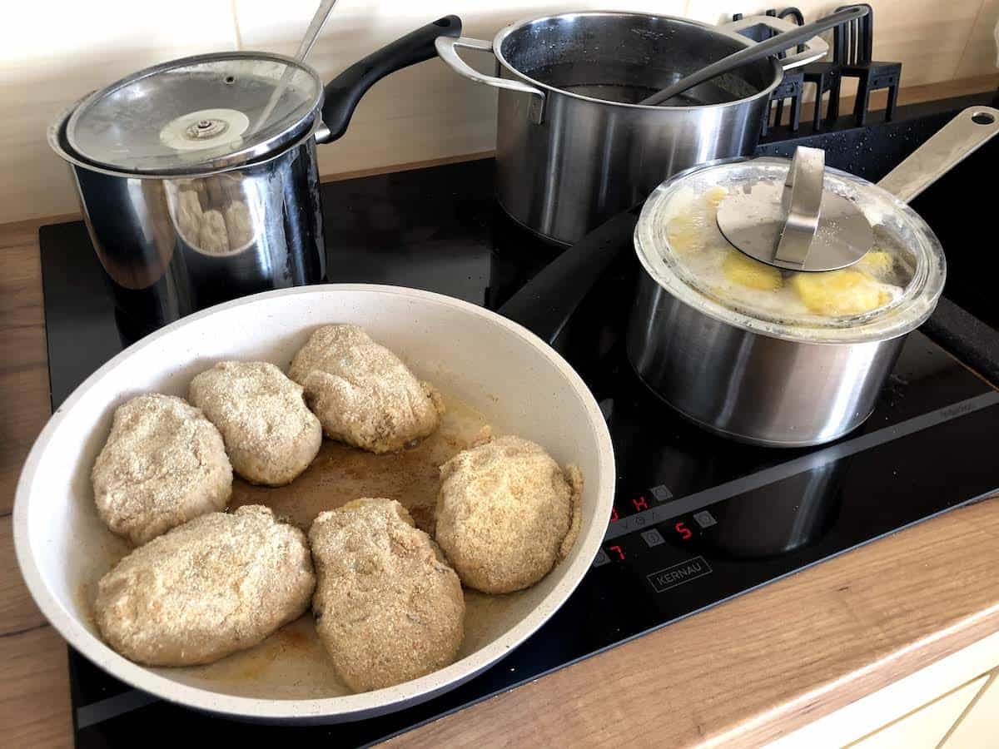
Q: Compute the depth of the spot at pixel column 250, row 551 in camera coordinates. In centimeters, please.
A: ~56.3 centimeters.
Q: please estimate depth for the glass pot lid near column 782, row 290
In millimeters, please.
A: ~632 millimeters.
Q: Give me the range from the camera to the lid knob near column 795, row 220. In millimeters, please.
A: ~636 millimeters.
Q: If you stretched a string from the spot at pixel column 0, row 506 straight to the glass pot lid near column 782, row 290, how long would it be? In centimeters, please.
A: ~42.1 centimeters.
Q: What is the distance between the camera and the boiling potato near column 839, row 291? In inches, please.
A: ~24.8 inches.
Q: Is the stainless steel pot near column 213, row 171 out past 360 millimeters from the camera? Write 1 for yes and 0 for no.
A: 1
